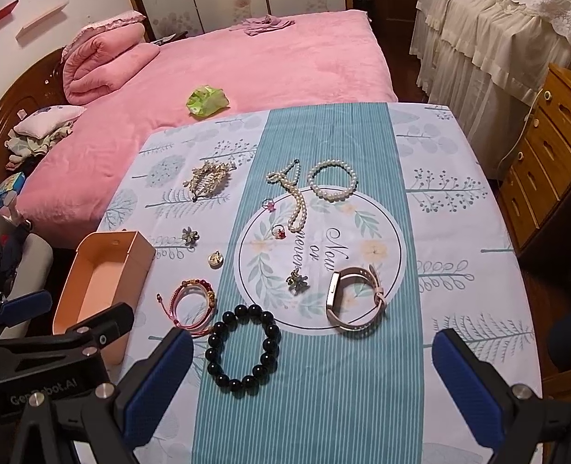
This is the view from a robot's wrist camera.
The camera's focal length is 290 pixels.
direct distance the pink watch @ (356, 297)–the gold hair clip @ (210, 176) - 11.9 inches
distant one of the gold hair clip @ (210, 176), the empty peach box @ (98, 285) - The gold hair clip
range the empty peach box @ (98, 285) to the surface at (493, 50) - 54.0 inches
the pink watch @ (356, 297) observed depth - 11.5 inches
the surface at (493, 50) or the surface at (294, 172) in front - The surface at (294, 172)
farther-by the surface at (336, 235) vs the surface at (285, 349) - 2.6 inches
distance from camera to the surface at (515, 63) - 24.8 inches
